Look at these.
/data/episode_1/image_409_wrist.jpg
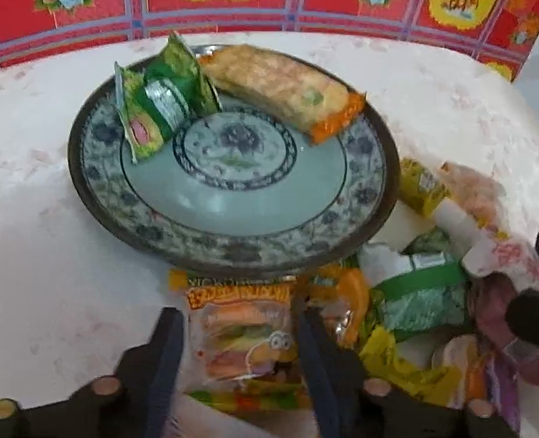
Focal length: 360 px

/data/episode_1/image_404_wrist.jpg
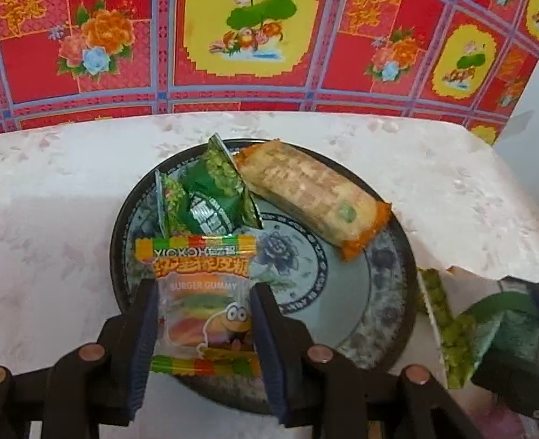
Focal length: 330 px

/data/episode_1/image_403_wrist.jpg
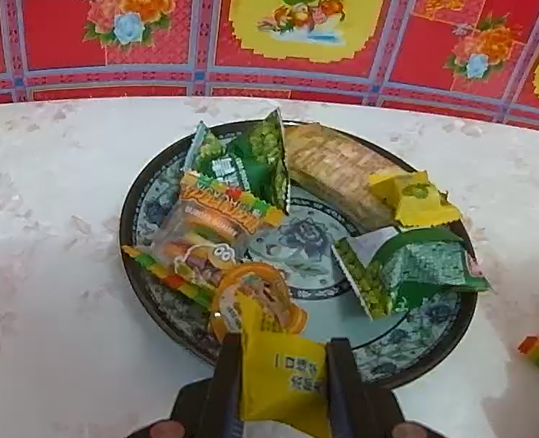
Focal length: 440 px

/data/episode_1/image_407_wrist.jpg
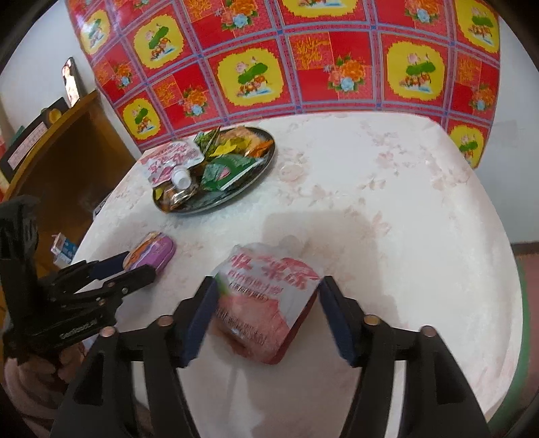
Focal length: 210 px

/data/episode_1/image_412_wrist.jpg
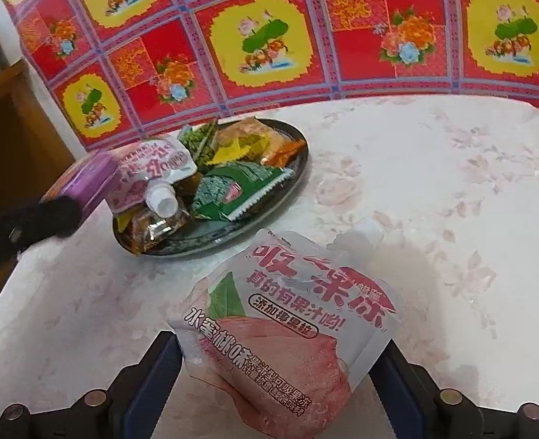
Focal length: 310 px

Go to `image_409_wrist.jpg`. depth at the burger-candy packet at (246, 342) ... 11 cm.
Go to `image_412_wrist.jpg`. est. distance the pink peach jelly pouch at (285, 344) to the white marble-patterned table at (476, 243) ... 13 cm.
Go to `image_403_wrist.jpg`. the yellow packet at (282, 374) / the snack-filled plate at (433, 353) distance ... 9 cm.
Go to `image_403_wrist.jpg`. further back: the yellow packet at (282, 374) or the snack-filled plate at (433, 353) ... The snack-filled plate.
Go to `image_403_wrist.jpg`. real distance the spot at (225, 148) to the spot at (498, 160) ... 23 cm.
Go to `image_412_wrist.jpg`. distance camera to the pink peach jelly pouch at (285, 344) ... 9 cm.
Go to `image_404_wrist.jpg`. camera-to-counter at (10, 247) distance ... 15 cm.
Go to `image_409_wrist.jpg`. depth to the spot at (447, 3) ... 33 cm.
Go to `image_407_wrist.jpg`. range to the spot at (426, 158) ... 18 cm.
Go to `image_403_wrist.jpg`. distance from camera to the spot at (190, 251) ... 18 cm.
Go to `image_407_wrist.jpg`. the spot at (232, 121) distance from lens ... 38 cm.
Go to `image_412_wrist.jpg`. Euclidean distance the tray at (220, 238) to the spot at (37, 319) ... 20 cm.
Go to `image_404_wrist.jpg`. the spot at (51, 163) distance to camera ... 20 cm.
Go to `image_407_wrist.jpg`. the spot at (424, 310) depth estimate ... 11 cm.
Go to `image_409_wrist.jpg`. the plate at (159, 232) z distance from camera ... 15 cm.
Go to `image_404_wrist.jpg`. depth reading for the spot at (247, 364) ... 11 cm.
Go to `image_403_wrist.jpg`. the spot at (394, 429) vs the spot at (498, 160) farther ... The spot at (498, 160).
